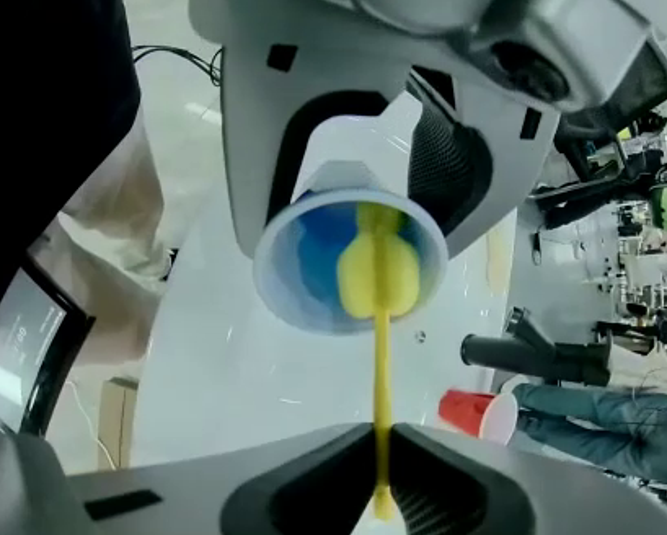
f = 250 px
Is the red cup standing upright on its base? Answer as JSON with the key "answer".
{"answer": "no"}

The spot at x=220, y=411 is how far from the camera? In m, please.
About 0.190 metres.

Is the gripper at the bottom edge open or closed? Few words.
closed on an object

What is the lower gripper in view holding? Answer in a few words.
a yellow stick-like handle

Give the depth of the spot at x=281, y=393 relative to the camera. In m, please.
About 0.214 metres.

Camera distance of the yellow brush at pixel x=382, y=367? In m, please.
About 0.109 metres.

